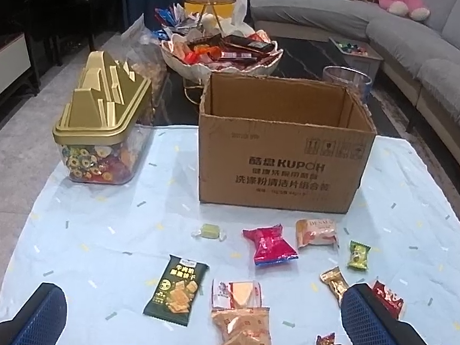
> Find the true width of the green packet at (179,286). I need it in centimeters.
4.8cm
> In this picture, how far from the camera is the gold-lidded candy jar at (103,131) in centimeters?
47.6cm
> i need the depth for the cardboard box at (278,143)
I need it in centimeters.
41.7cm
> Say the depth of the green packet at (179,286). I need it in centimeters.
39.0cm
